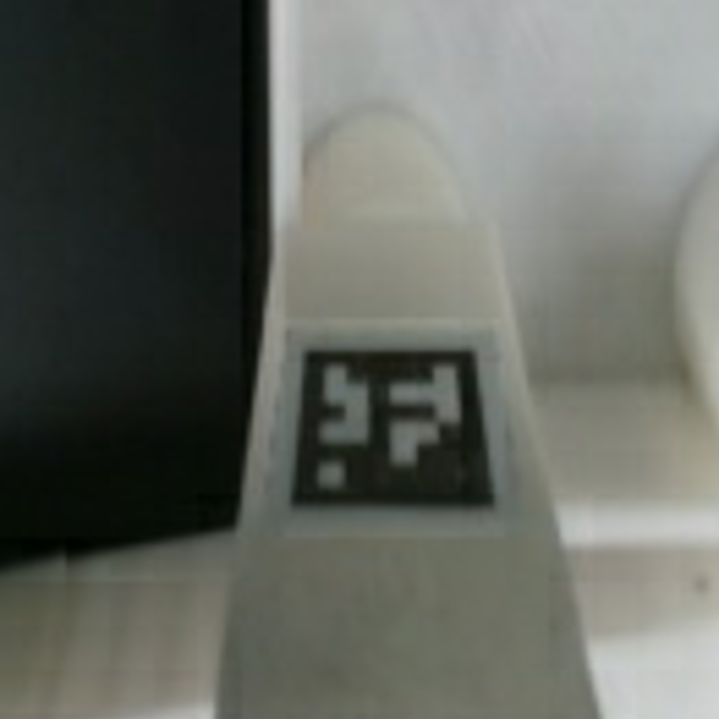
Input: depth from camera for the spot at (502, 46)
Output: 0.144 m
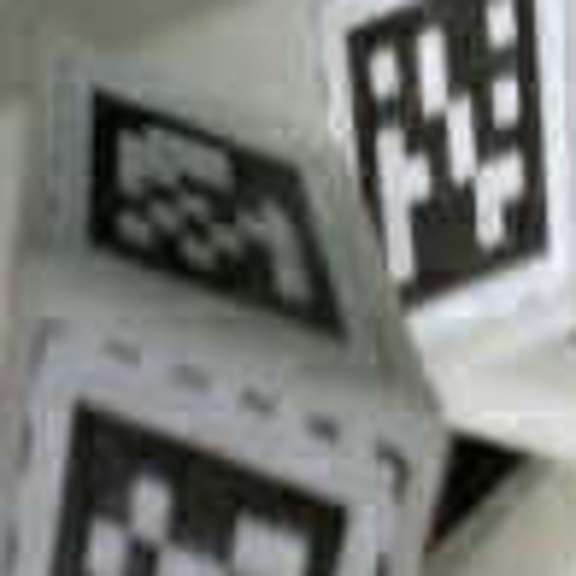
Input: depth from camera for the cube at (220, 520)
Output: 0.065 m
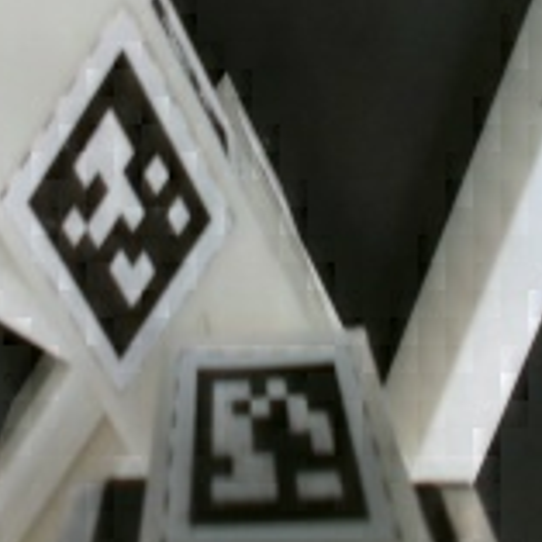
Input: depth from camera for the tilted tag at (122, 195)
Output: 0.092 m
